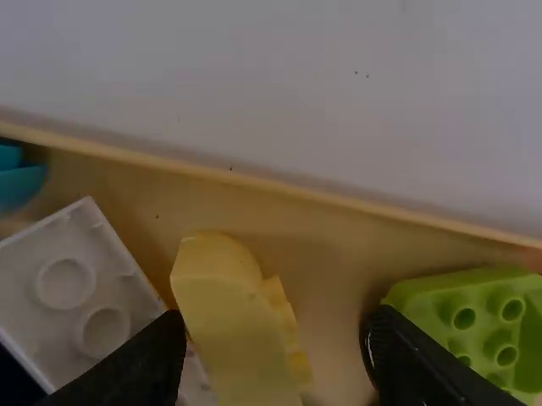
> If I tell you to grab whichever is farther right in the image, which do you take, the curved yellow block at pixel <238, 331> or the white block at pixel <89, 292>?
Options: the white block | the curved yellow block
the curved yellow block
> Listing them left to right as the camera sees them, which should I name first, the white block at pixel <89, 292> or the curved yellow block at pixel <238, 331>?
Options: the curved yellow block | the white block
the white block
